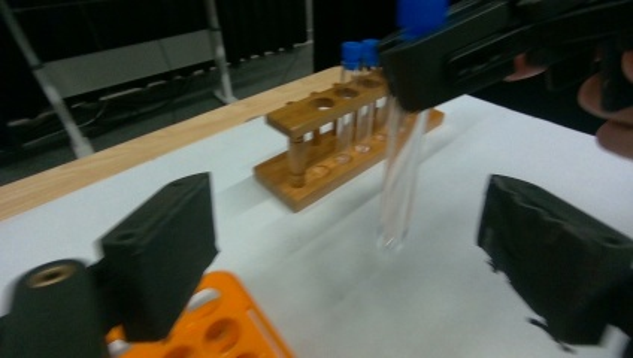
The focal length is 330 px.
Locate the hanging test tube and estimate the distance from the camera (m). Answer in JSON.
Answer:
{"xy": [399, 179], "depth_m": 0.143}

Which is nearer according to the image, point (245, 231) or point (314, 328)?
point (314, 328)

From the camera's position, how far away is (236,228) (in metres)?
0.278

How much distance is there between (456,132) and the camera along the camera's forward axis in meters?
0.396

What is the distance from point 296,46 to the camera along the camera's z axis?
262.2cm

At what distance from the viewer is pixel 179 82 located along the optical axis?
2065 mm

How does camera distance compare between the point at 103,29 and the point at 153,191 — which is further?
the point at 103,29

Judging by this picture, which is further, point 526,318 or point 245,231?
point 245,231

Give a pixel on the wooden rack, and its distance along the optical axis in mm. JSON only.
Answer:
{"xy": [329, 149], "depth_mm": 342}

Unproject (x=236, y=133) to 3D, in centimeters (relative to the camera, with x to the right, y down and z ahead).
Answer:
(-9.8, -5.7, 39.9)

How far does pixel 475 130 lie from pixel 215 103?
1.687 m

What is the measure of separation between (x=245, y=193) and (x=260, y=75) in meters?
2.049

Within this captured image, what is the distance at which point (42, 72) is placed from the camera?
4.127ft

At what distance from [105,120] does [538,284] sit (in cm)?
204.5

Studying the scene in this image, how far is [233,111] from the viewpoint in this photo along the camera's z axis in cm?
48.9

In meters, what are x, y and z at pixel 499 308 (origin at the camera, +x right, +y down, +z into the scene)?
(0.125, 0.088, 0.220)

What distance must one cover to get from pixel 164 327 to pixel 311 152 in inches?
10.75

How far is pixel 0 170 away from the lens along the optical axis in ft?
4.570

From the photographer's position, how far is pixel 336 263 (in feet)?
0.819
